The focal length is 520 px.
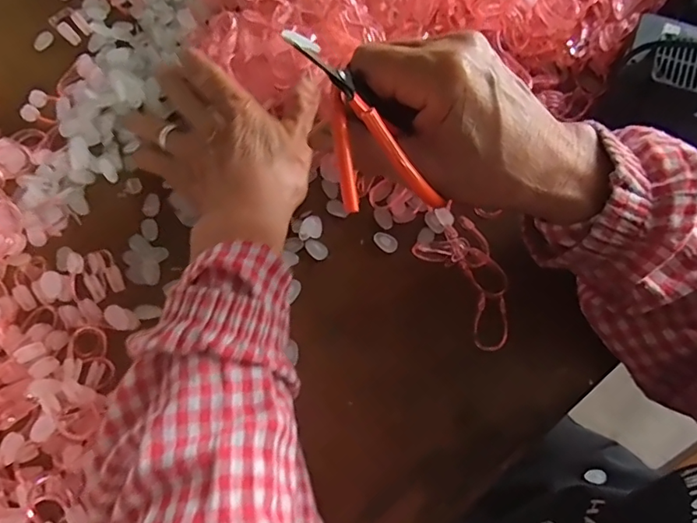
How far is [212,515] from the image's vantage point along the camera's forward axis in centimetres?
19.8

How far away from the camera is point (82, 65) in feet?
1.302

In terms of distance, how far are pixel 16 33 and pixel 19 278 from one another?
0.697 ft

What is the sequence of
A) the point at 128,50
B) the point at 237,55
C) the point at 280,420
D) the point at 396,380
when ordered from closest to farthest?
the point at 280,420 → the point at 396,380 → the point at 237,55 → the point at 128,50

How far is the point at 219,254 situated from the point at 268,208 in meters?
0.048

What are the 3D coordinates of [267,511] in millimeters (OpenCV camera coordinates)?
(-33, 101, 208)

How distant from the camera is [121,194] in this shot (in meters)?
0.367

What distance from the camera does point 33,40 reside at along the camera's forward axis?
16.36 inches

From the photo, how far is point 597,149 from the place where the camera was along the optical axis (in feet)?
0.819

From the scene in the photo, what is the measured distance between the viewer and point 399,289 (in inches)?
13.32

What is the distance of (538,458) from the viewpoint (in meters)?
0.407

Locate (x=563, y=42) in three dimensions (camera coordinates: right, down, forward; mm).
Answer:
(154, -157, 367)

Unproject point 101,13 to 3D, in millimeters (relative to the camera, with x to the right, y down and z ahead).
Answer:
(-198, -199, 419)

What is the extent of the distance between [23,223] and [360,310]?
23.4 centimetres

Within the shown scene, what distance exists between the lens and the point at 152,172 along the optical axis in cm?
36.4

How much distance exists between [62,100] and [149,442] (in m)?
0.287

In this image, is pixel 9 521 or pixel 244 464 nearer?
pixel 244 464

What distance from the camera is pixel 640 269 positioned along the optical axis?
25.2cm

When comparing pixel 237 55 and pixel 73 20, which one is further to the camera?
pixel 73 20

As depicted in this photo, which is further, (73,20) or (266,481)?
(73,20)

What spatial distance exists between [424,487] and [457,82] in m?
0.224

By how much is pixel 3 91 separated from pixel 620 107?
464 mm

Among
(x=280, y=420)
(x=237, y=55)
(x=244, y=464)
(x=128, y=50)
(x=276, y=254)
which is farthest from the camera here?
(x=128, y=50)
